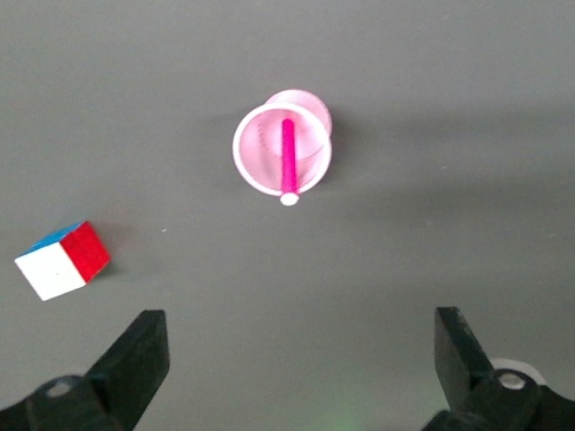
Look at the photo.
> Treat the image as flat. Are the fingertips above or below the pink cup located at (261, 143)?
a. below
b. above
a.
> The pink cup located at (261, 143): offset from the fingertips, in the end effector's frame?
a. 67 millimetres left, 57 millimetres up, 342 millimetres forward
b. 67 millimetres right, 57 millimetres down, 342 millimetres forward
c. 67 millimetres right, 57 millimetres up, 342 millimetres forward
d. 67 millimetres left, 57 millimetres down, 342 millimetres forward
a.
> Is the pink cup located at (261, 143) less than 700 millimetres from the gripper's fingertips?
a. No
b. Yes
b.
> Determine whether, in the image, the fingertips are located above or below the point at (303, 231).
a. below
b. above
a.
